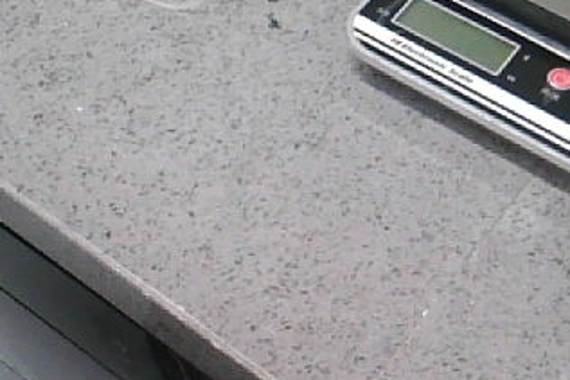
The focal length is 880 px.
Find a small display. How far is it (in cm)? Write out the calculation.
Pixel: (450, 31)
Edges: (404, 8), (508, 61)
Span in the image = √((508 − 404)² + (61 − 8)²) = 117 px
True span ≈ 5.3 cm
Depth = focal length × true span ÷ span in the image = 880 × 5.3 ÷ 117 = 39.9 cm
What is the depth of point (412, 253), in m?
0.361
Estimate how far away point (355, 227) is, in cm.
36.7
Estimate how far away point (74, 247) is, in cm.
36.4
